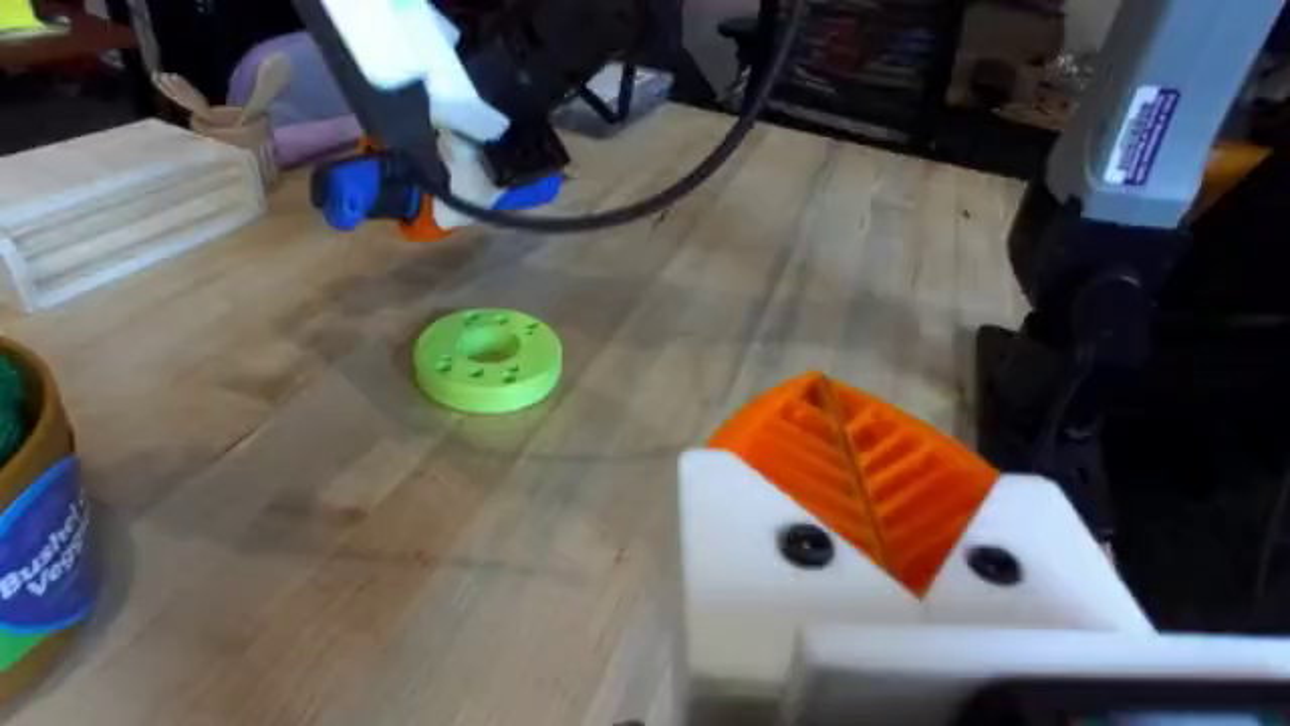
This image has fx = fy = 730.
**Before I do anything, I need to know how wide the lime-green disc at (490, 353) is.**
about 86 mm

